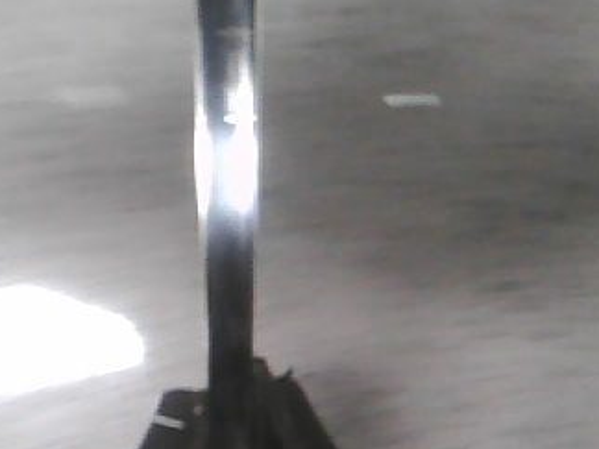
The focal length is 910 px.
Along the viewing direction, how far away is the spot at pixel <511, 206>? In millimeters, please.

Approx. 202 mm

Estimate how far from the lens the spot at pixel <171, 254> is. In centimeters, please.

Approx. 19.4 cm

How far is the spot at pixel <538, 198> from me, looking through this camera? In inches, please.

Approx. 8.0 in

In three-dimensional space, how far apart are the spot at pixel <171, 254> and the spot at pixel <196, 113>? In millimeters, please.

Approx. 31 mm

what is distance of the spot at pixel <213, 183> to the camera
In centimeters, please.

Approx. 9.0 cm

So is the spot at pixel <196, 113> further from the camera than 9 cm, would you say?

Yes

